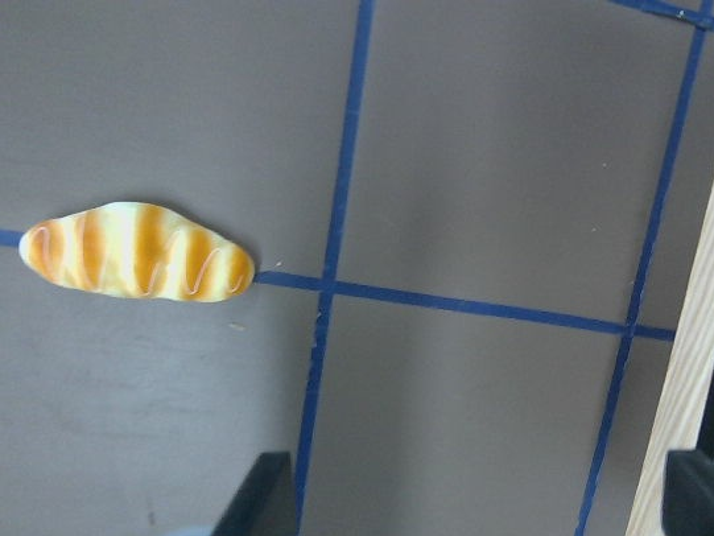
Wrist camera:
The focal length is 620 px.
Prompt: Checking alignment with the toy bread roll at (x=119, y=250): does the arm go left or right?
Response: left

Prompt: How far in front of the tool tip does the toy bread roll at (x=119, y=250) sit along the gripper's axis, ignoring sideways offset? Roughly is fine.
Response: 22 centimeters

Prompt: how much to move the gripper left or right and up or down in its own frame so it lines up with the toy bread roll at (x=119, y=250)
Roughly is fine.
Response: 20 centimeters to the left; 3 centimeters up

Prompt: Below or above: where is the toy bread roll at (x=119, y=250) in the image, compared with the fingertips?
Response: above

